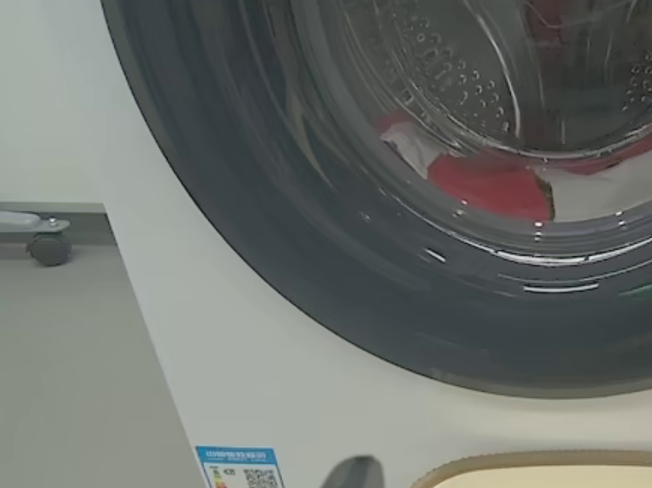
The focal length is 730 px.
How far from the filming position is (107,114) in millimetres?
531

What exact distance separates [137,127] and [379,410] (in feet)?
0.829

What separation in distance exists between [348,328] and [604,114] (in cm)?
22.8

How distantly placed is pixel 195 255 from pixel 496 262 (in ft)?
0.689

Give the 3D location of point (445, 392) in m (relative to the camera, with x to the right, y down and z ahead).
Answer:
(0.088, 0.110, 0.544)

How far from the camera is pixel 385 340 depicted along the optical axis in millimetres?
510

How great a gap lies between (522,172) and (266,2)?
187mm

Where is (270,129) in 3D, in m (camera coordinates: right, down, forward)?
(-0.030, -0.067, 0.486)

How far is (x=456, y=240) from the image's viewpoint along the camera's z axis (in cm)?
49.4

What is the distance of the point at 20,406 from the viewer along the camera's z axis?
84.5cm

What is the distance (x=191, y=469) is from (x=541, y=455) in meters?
0.361

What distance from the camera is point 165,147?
0.497 m

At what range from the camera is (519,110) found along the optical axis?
0.517 metres

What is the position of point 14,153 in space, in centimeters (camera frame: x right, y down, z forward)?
(-39.7, -11.0, 113.0)

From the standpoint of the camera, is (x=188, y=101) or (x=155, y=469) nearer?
(x=188, y=101)

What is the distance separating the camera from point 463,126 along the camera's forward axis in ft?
1.689

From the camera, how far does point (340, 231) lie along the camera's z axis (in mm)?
495

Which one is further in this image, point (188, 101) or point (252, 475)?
point (252, 475)

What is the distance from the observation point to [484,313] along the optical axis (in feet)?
1.595

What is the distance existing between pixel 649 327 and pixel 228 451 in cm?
36.3
